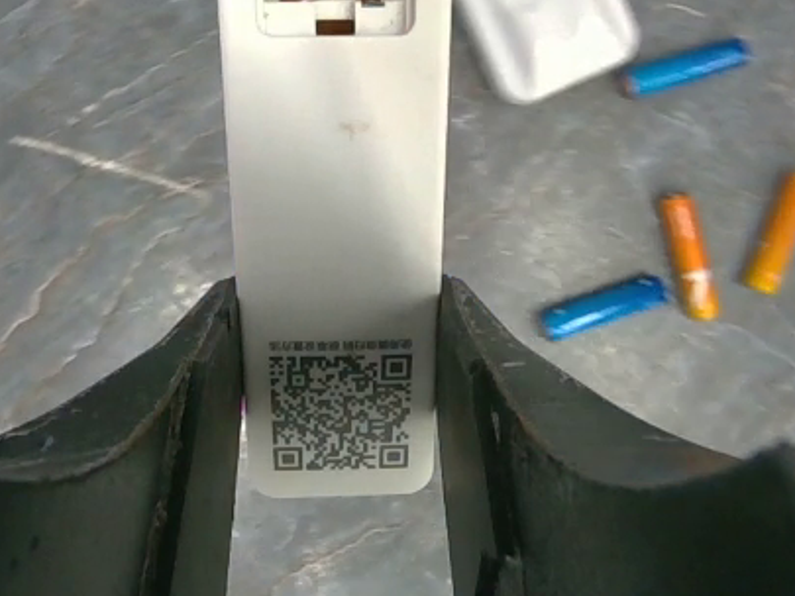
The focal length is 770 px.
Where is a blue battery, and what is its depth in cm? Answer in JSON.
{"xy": [640, 293], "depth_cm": 25.9}
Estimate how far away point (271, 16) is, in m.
0.115
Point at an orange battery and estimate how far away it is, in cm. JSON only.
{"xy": [688, 249], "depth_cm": 25.8}
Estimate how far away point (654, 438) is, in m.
0.076
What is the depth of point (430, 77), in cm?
11.9
